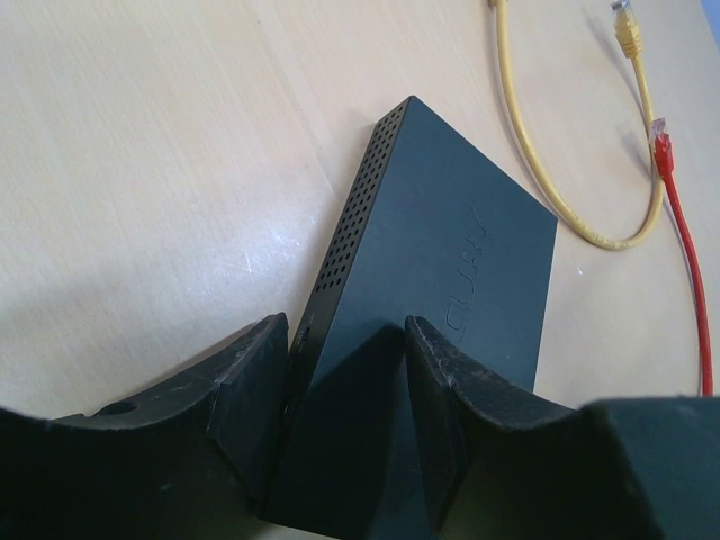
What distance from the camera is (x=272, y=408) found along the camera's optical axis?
12.6 cm

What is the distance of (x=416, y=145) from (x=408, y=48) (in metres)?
0.080

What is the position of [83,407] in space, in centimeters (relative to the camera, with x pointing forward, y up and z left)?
(11.8, -3.6, 7.6)

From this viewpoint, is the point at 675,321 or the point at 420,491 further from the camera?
the point at 675,321

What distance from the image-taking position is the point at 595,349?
259 mm

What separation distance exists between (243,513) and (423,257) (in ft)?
0.323

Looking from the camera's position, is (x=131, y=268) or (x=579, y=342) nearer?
(x=131, y=268)

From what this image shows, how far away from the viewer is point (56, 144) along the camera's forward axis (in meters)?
0.126

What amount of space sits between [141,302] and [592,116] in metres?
0.315

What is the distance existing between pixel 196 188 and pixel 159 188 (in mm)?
12

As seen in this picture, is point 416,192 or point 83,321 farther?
point 416,192

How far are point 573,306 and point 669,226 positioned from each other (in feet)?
0.550

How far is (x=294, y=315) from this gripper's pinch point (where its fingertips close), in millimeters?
20

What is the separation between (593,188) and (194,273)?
264 mm

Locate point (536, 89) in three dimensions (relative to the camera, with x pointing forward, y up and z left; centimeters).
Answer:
(27.5, 11.7, -10.9)

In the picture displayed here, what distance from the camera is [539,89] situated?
0.276 m

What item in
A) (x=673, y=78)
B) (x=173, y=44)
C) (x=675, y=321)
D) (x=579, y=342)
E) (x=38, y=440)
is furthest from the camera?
(x=673, y=78)

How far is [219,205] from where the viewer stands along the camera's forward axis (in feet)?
0.490

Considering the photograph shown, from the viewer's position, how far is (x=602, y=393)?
0.256m

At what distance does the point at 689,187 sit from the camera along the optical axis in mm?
388

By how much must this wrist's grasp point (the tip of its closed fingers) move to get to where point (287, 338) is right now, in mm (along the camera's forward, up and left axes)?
(1, -5, 20)

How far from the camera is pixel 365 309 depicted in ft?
0.463

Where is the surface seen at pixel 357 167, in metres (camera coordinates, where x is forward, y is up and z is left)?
(0.185, 0.046, 0.003)

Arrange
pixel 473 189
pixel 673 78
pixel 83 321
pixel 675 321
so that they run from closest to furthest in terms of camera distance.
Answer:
pixel 83 321, pixel 473 189, pixel 675 321, pixel 673 78

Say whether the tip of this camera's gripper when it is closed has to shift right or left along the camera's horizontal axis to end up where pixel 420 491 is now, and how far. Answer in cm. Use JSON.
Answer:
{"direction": "right", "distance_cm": 2.4}

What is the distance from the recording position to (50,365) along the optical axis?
116 mm

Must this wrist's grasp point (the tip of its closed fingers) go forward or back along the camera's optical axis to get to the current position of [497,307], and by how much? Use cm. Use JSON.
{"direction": "forward", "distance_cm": 2.7}
